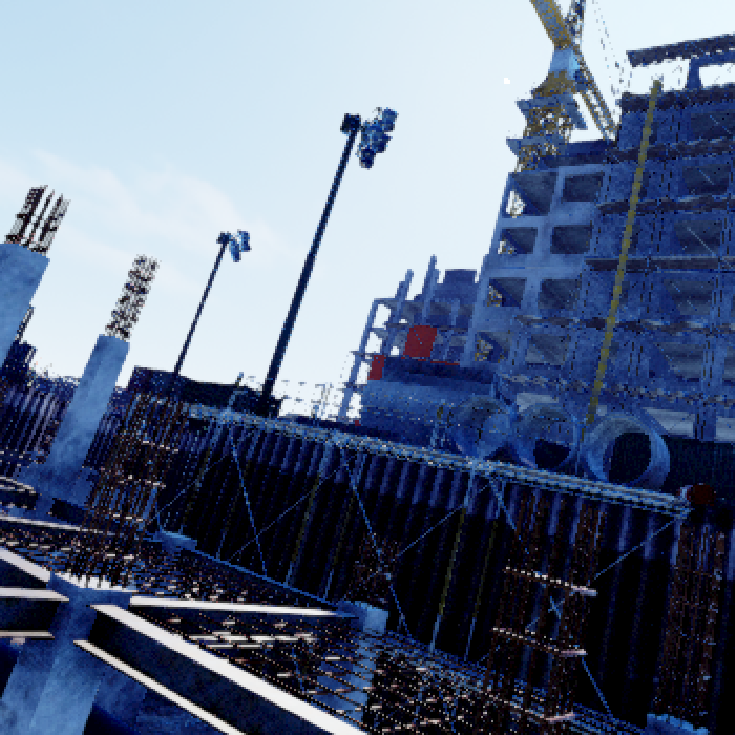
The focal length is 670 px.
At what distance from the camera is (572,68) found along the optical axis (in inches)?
2589

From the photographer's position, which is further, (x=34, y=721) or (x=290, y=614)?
(x=290, y=614)

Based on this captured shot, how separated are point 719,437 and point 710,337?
856 centimetres

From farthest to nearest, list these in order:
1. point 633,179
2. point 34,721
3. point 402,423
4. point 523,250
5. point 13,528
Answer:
point 523,250 → point 633,179 → point 402,423 → point 13,528 → point 34,721

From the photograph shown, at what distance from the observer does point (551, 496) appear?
47.6 feet

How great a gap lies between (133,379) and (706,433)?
47.9 m

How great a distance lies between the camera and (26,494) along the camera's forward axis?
17.3m

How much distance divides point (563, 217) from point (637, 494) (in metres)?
35.3

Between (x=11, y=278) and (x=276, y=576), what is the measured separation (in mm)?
10289

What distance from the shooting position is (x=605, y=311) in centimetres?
4045

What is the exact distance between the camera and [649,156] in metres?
41.3

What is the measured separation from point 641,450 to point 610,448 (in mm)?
6092

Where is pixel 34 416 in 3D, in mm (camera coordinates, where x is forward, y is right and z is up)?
(42144, -19363, -2690)

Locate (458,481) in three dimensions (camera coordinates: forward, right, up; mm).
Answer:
(15811, 2216, -2618)

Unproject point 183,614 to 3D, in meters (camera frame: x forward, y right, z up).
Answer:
(8.63, -2.16, -2.94)

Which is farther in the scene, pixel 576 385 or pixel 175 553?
pixel 576 385

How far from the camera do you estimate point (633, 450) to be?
1257 inches

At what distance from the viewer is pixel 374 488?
56.7 feet

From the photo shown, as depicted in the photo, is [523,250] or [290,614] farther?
[523,250]

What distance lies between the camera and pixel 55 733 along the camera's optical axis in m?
7.26

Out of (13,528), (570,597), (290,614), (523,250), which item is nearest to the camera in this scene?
(570,597)

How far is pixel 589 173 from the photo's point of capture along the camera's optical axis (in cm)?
4434

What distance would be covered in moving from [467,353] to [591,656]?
33218mm
